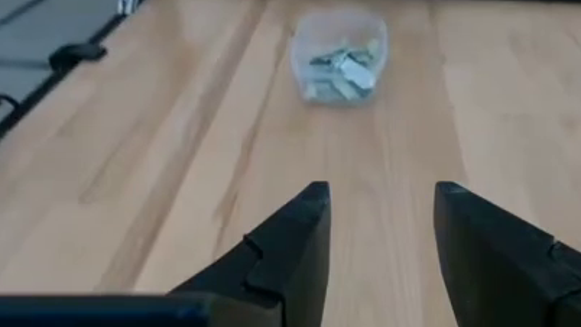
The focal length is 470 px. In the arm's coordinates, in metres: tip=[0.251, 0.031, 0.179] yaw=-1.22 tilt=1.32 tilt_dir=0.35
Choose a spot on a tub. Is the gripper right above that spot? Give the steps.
Tub: at (338, 62)
Going straight down, the gripper lands: below the image
Offset right in the image ≈ -0.006 m
Offset up in the image ≈ 0.353 m
Image right, in the arm's axes = (cos(yaw), sin(yaw)) = (cos(-1.22), sin(-1.22)) = (0.344, -0.939)
Image up, in the arm's axes = (-sin(yaw), cos(yaw)) = (0.939, 0.344)
Move = offset right × image right + offset up × image up = -0.006 × (0.344, -0.939) + 0.353 × (0.939, 0.344) = (0.329, 0.127) m
New position = tip + move = (0.251, 0.031) + (0.329, 0.127) = (0.580, 0.158) m
Distance to move = √(0.329² + 0.127²) = 0.353 m
Lined up (within 0.02 m)? 0.353 ≥ 0.02, so no
